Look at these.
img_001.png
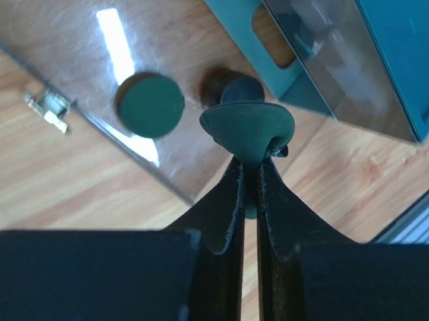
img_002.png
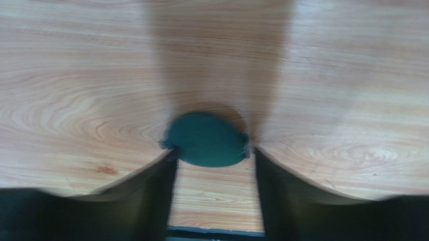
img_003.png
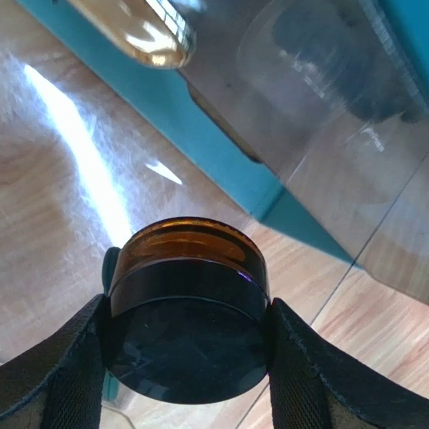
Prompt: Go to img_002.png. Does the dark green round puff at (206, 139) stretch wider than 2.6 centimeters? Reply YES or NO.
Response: YES

